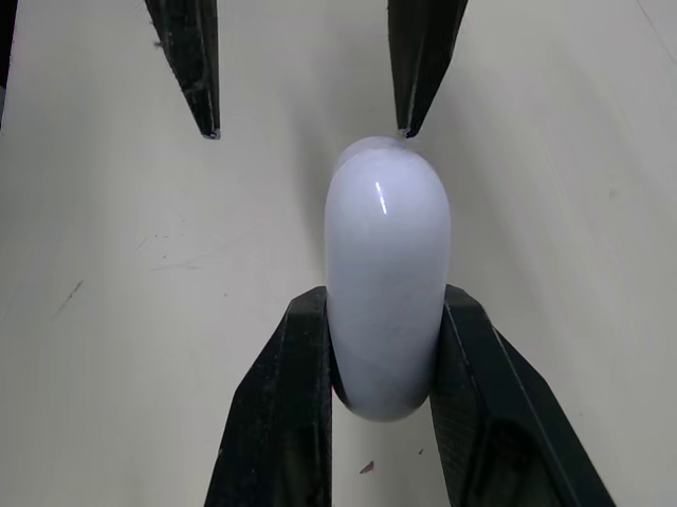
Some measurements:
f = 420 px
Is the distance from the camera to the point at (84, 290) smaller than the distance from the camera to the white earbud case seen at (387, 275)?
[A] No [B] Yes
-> [A] No
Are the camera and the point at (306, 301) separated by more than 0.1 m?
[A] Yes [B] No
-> [B] No
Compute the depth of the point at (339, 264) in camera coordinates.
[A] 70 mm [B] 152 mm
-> [A] 70 mm
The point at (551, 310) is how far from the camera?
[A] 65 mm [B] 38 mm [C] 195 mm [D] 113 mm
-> [C] 195 mm
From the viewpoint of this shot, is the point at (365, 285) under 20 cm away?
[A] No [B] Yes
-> [B] Yes
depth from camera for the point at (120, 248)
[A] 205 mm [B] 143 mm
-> [A] 205 mm
